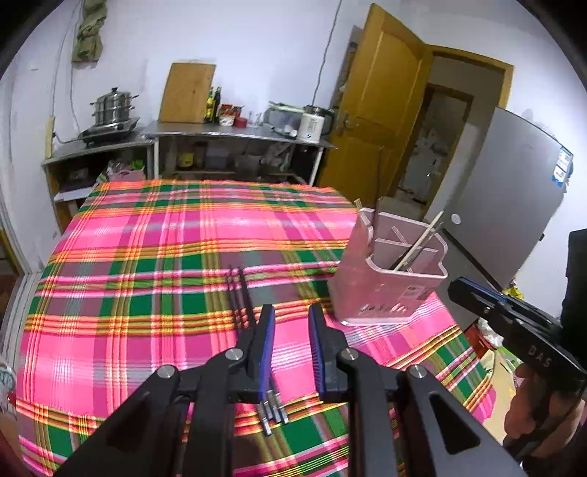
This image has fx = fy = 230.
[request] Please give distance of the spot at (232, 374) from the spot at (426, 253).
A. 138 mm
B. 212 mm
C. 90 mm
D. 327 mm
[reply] D
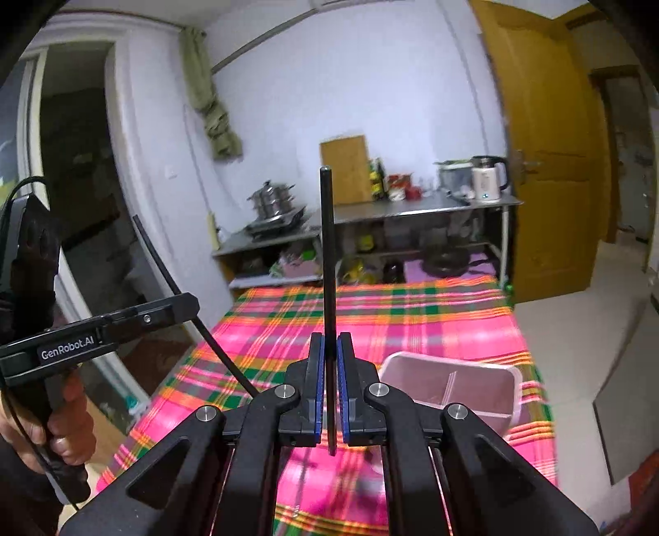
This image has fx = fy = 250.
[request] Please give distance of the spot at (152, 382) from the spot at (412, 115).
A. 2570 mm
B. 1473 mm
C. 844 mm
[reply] A
